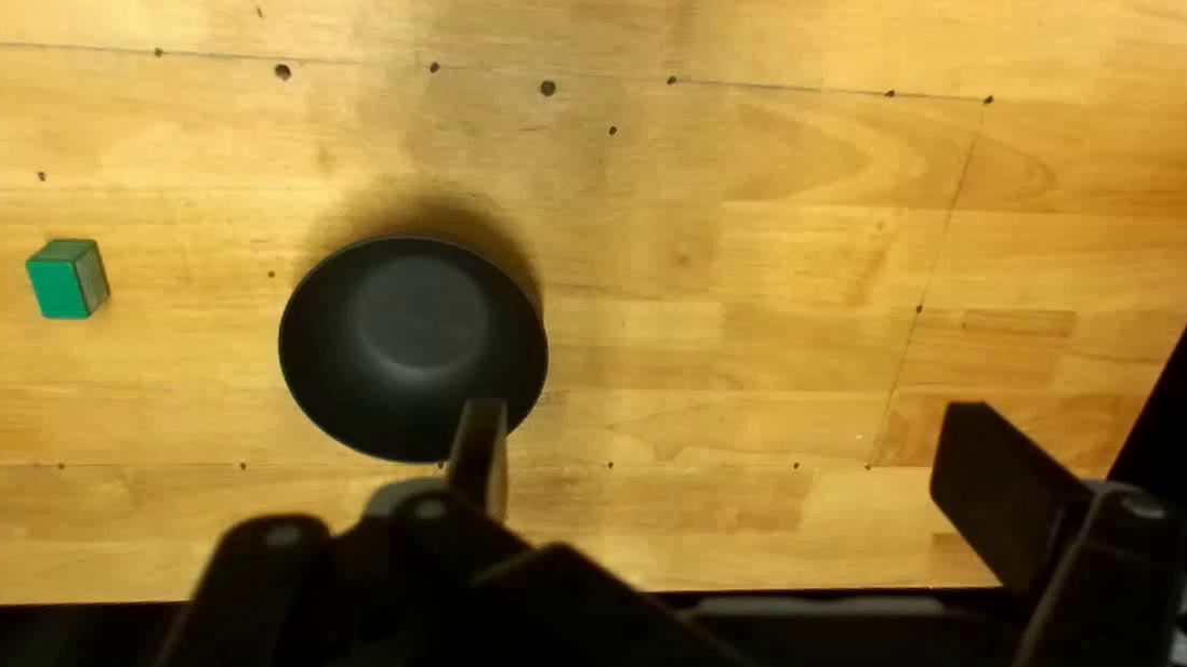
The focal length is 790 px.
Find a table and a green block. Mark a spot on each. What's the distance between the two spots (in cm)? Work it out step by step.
Table: at (710, 281), depth ≈ 52.1 cm
Green block: at (66, 279), depth ≈ 46.0 cm
Difference in the image plane ≈ 38.2 cm
Depth difference = 52.1 - 46.0 = 6.1 cm
Distance = √(difference in the image plane² + depth difference²) = √(38.2² + 6.1²) = 38.7 cm
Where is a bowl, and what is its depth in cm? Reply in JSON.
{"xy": [405, 345], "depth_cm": 51.7}
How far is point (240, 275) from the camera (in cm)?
49.3
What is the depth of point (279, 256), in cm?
49.0
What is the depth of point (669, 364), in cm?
55.0
